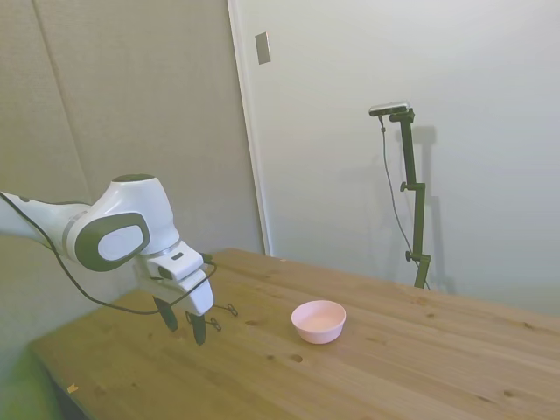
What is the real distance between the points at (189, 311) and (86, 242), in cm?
23.0
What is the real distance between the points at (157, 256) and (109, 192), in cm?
13.3
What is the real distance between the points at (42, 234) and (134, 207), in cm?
15.5
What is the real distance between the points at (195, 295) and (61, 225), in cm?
23.9
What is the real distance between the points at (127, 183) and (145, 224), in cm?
7.2
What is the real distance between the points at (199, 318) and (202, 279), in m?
0.102
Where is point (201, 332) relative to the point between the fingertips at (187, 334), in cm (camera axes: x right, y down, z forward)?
3.8, -2.0, -4.0
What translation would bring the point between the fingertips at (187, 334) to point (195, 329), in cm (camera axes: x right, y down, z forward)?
3.0, -3.1, -5.7
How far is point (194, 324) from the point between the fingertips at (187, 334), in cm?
8.2
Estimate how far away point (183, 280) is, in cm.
58.9
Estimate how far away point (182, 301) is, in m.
0.627
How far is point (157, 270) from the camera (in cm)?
59.7
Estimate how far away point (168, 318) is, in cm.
72.0
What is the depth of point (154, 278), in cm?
63.0
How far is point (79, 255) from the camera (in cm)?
50.1
